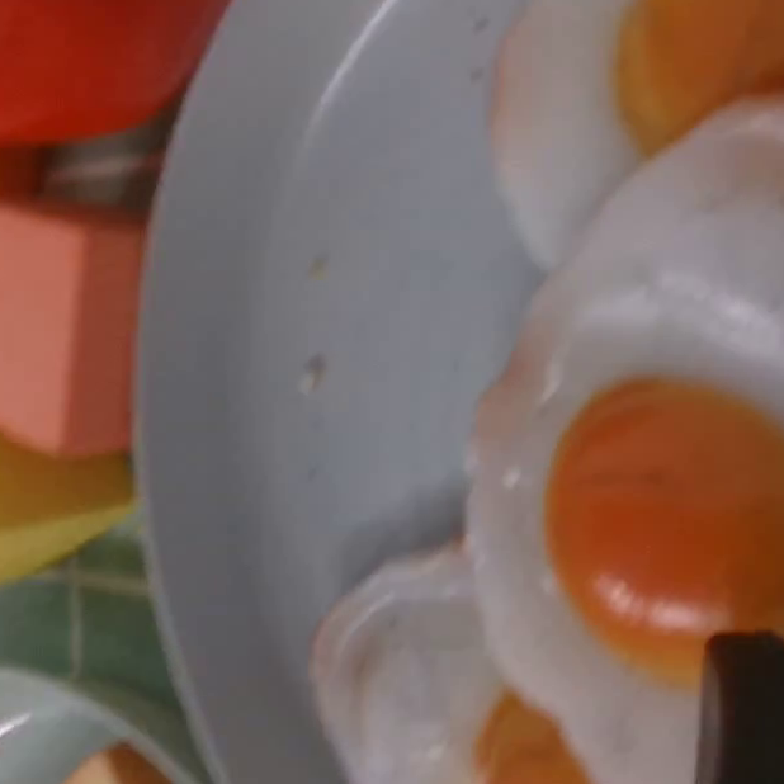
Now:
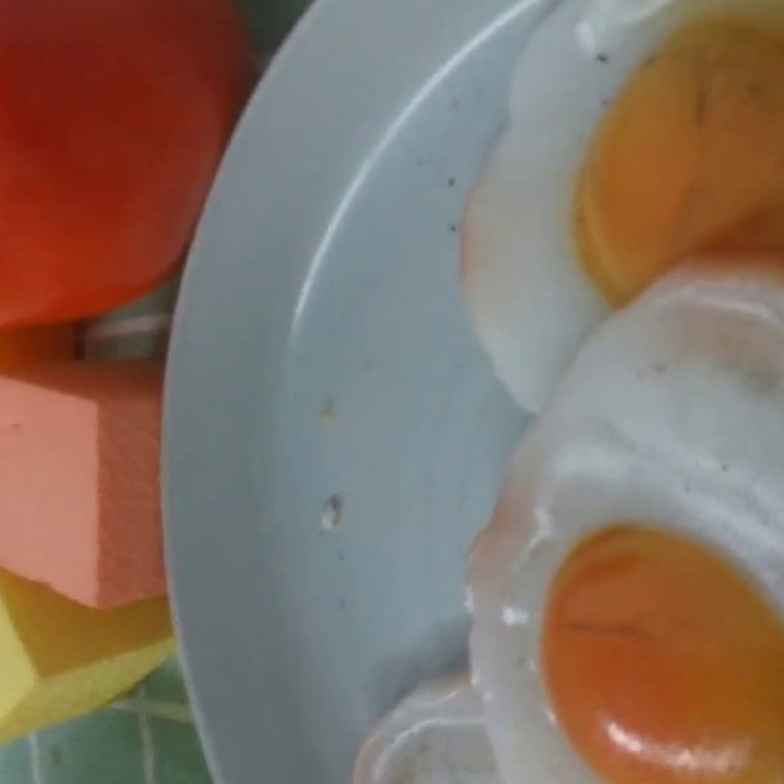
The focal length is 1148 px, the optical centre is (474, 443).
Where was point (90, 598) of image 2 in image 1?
[52, 443]
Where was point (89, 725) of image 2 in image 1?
[16, 598]
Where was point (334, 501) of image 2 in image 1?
[316, 364]
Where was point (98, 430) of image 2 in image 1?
[79, 261]
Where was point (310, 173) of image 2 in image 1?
[331, 2]
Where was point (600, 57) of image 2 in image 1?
out of view
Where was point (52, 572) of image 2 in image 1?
[11, 415]
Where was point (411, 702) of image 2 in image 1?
[386, 567]
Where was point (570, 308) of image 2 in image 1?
[601, 157]
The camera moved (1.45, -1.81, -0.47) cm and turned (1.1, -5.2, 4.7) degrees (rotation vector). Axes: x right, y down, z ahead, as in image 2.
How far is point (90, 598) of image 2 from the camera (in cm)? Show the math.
In image 1: (52, 443)
Lens distortion: small
Corrected for the turn = (52, 443) rotated by (-1.1, 5.2, -4.7) degrees = (169, 494)
Parallax in y = 494 - 598 = -104 px
Pixels from centre = 494 - 443 = 51 px
Depth = (focal length * move down - pixels from centre * move ahead) / parallax = (1148 * (-1.81) - 51 * (-0.47)) / (-104) = (-2077.88 - (-23.97)) / (-104) = -2053.91 / (-104) = 19.7 cm
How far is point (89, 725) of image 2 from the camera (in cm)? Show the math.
In image 1: (16, 598)
Lens distortion: small
Corrected for the turn = (16, 598) rotated by (-1.1, 5.2, -4.7) degrees = (146, 647)
Parallax in y = 647 - 725 = -78 px
Pixels from centre = 647 - 443 = 204 px
Depth = (focal length * move down - pixels from centre * move ahead) / parallax = (1148 * (-1.81) - 204 * (-0.47)) / (-78) = (-2077.88 - (-95.88)) / (-78) = -1982 / (-78) = 25.4 cm
